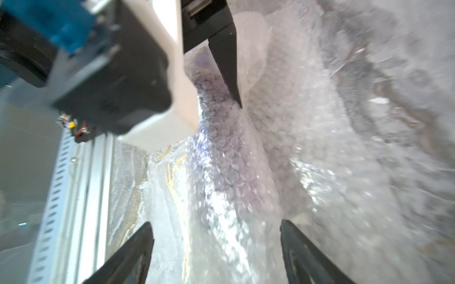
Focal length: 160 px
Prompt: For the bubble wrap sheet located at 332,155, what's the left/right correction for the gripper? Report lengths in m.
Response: Right by 0.106m

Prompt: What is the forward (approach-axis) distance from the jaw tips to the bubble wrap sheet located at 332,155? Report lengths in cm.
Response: 6.5cm

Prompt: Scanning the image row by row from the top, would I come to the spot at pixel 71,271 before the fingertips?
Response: No

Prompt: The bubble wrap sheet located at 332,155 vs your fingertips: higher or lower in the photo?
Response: Higher

